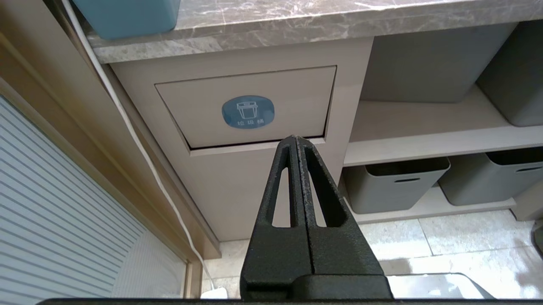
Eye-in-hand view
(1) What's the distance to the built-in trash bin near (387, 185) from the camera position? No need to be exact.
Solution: around 0.88 m
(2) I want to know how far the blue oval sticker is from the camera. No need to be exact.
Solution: around 0.53 m
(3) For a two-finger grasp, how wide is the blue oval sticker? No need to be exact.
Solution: around 0.10 m
